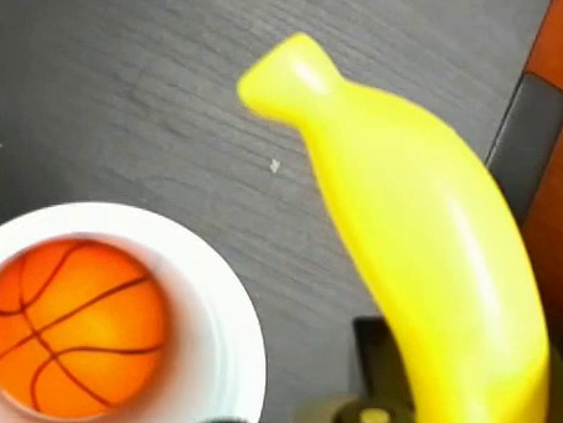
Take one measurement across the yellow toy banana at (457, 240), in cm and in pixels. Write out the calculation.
Real size ≈ 2.7 cm
Edge pixels: (369, 288), (509, 213)
Size in pixels = sqrt((509 - 369)^2 + (288 - 213)^2) = 159 px
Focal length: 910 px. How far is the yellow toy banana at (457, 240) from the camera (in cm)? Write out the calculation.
Depth = focal length * real size / size in pixels = 910 * 2.7 / 159 = 15.5 cm
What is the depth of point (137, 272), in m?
0.312
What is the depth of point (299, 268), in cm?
39.3
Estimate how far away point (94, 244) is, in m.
0.306
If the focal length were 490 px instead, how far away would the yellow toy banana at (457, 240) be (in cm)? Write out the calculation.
Depth = focal length * real size / size in pixels = 490 * 2.7 / 159 = 8.3 cm
